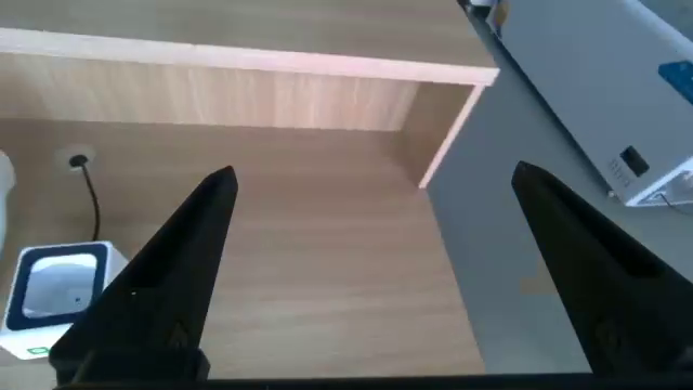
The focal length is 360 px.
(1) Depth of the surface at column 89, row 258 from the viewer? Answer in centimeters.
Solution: 43.0 cm, roughly.
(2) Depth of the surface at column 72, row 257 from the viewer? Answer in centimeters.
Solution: 42.4 cm, roughly.
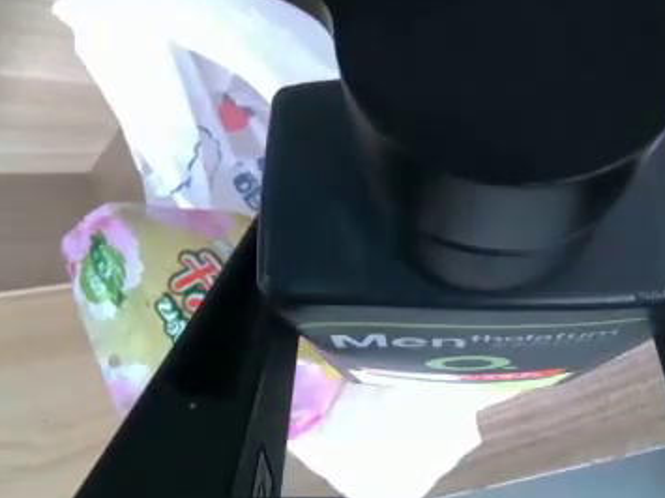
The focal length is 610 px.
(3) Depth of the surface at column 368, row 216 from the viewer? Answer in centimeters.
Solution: 8.9 cm, roughly.
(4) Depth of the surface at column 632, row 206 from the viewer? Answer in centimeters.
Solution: 8.3 cm, roughly.
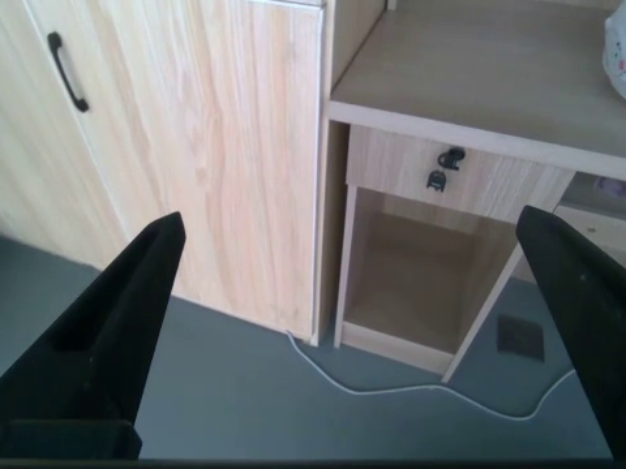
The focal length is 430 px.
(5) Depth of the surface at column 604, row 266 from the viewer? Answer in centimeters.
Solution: 9.7 cm, roughly.
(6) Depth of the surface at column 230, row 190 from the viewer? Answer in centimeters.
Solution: 68.6 cm, roughly.
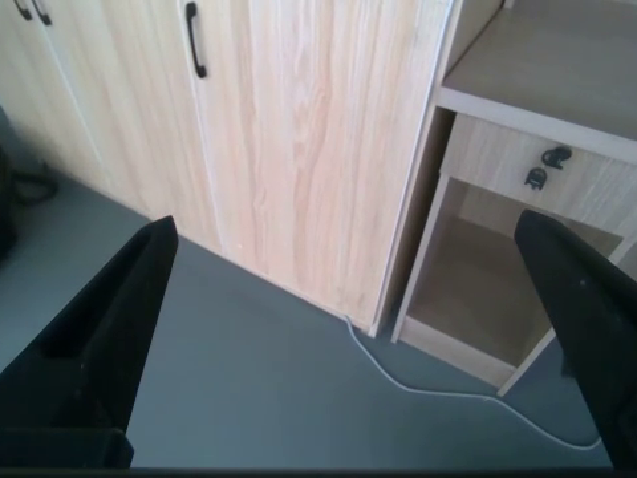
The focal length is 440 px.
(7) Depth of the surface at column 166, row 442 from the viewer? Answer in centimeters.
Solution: 87.3 cm, roughly.
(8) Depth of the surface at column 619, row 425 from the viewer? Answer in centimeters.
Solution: 8.7 cm, roughly.
